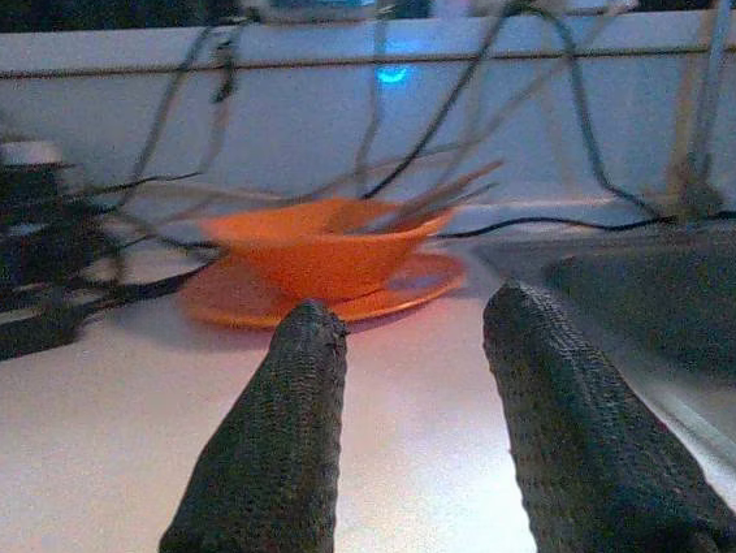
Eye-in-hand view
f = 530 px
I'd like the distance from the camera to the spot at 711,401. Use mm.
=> It's roughly 231 mm from the lens.
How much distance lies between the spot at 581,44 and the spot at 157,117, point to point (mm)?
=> 445 mm
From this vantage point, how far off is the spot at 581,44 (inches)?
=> Approximately 21.4 in.
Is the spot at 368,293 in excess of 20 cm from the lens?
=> yes
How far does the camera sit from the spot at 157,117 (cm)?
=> Depth: 55.4 cm.
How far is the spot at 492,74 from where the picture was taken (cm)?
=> The depth is 55.5 cm.
